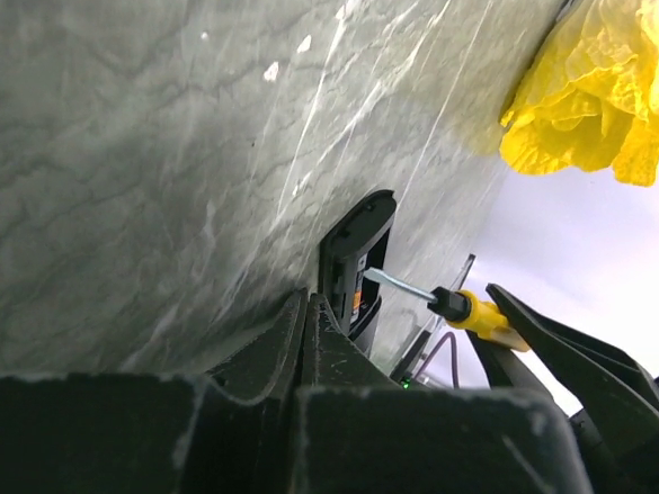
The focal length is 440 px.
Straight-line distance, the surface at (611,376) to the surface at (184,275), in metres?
Best guess: 0.170 metres.
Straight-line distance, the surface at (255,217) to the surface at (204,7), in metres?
Best guess: 0.049 metres.
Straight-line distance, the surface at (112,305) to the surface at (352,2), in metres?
Best guess: 0.080 metres.
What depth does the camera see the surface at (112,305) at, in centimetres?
Somewhere near 7.8 centimetres.
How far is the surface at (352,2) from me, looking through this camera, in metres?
Close to 0.097 metres.
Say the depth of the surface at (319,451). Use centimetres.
Somewhere near 3.1 centimetres.
